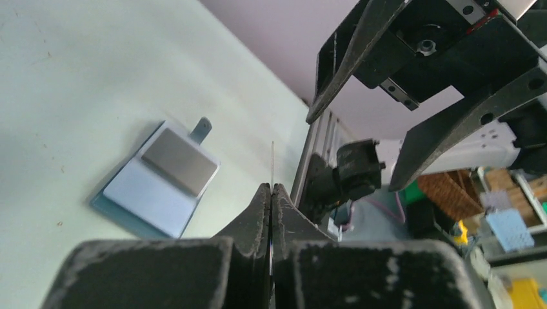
Of point (x=380, y=218) and point (x=259, y=135), the more remote from the camera is point (x=380, y=218).
Between point (x=194, y=67) and point (x=259, y=135), the distance is 17.2 centimetres.
In this image, point (x=194, y=67) is behind point (x=39, y=269) by roughly 25.8 centimetres.
From the look of it, point (x=382, y=120) is 77.6 centimetres from the camera.
The z-distance from the camera to point (x=120, y=173) is 31.4 centimetres.
